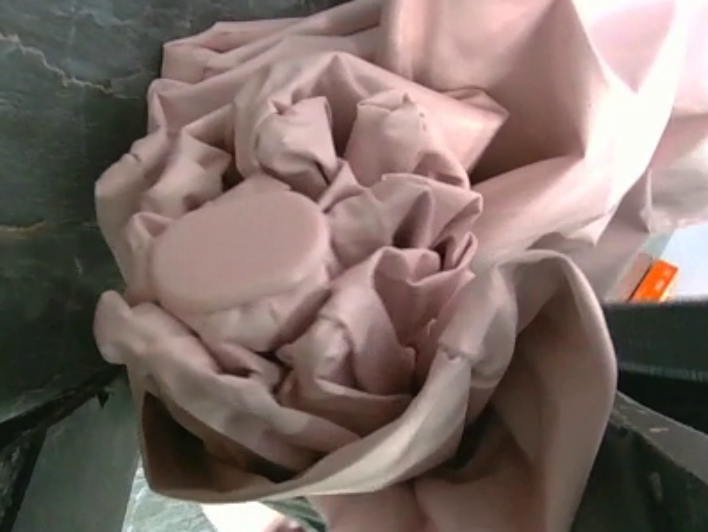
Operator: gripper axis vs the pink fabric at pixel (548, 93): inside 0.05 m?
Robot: No
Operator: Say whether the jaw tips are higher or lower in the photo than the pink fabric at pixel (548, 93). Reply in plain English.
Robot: In the photo, the jaw tips appear lower than the pink fabric at pixel (548, 93).
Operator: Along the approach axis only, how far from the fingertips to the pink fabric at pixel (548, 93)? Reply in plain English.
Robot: Moving straight along its axis, the tool tip reaches the level of the pink fabric at pixel (548, 93) after 19 mm.
